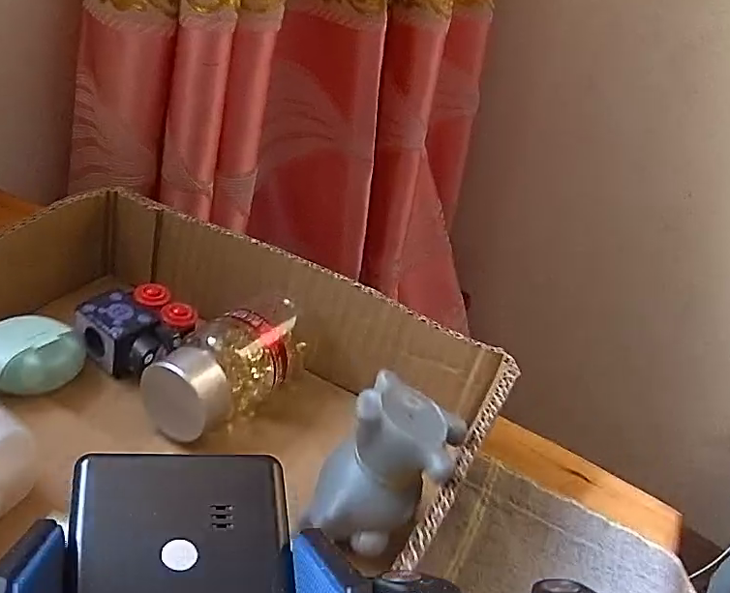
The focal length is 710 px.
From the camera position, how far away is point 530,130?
0.992m

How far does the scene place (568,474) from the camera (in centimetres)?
40.3

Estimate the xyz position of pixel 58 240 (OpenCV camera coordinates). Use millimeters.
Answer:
(-167, -34, 373)

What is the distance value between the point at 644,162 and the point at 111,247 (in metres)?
0.783

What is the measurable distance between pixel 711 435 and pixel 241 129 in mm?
889

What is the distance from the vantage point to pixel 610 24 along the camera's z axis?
0.894m

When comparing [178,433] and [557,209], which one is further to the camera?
[557,209]

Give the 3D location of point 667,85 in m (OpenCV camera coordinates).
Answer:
(0.425, -0.288, 0.898)

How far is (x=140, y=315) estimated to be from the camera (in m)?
0.351

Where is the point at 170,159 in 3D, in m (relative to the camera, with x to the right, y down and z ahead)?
(-0.151, -0.111, 0.554)

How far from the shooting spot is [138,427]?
325 mm

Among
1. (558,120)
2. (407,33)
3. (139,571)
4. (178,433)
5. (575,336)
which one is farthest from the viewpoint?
(575,336)

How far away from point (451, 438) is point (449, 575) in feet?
0.278

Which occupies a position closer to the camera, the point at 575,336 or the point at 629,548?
the point at 629,548

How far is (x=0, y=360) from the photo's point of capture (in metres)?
0.297

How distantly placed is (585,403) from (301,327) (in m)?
0.843

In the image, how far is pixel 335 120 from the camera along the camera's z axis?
695mm

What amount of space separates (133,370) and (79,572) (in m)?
0.241

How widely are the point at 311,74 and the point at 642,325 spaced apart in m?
0.640

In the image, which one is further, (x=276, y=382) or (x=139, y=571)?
(x=276, y=382)

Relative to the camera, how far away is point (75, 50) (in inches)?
22.49

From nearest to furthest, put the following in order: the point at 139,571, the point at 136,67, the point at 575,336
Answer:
1. the point at 139,571
2. the point at 136,67
3. the point at 575,336

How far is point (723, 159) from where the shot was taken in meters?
0.904
